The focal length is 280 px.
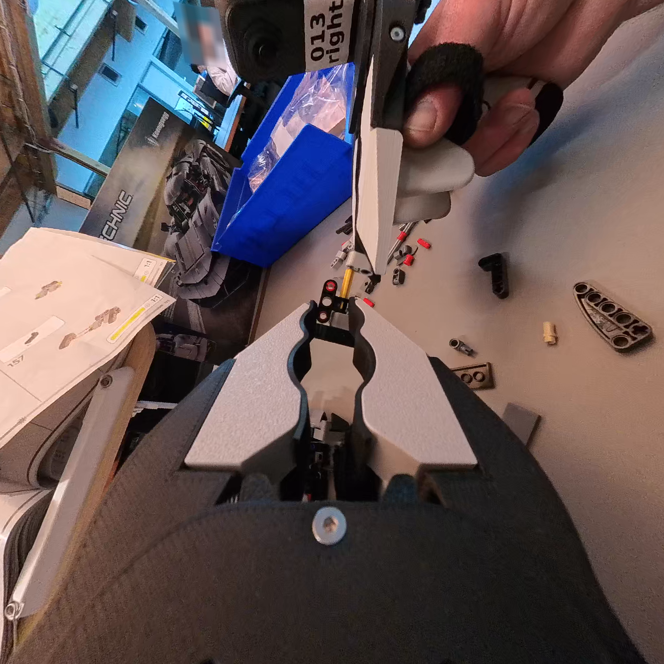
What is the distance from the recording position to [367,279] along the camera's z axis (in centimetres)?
28.5

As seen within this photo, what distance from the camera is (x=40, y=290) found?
293 mm

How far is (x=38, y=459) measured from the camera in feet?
0.760

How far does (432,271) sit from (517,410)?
0.411 feet

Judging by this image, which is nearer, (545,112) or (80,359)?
(545,112)

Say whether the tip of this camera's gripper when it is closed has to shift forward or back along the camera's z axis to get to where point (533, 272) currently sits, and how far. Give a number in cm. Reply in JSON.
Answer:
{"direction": "forward", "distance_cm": 2.5}

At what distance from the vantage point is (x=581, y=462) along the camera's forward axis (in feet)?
0.440

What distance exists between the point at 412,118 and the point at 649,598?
0.221 m

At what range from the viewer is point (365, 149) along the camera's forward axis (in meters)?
0.137

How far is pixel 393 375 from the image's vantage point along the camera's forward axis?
8.7 centimetres

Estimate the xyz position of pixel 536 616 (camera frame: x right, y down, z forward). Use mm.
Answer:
(29, 40, 40)

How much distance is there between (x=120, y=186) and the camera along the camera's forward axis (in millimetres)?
416

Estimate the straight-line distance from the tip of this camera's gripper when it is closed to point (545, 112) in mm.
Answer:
170

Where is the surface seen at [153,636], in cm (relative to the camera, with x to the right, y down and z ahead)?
(-2.4, 4.2, 3.8)

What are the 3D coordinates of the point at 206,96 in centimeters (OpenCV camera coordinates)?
(-133.7, -250.3, 296.2)

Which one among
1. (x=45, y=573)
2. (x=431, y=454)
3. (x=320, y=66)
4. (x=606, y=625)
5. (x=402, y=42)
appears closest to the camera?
(x=606, y=625)

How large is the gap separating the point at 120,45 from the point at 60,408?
7.788 meters

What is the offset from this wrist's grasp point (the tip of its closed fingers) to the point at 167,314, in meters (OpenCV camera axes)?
(-0.247, -0.011, 0.267)

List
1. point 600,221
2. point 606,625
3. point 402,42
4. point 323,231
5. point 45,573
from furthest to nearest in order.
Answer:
point 323,231 > point 45,573 > point 600,221 > point 402,42 > point 606,625

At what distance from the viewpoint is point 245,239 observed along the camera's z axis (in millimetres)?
452

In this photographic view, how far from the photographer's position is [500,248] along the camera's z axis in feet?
0.647

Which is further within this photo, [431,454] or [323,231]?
[323,231]

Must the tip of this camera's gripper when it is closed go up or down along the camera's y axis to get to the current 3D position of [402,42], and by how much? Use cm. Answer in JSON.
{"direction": "up", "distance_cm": 10.9}

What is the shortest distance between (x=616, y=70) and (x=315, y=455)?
34.4 cm

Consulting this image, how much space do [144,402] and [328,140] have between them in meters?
0.352

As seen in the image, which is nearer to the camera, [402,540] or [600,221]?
[402,540]

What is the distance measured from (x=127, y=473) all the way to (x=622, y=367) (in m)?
0.198
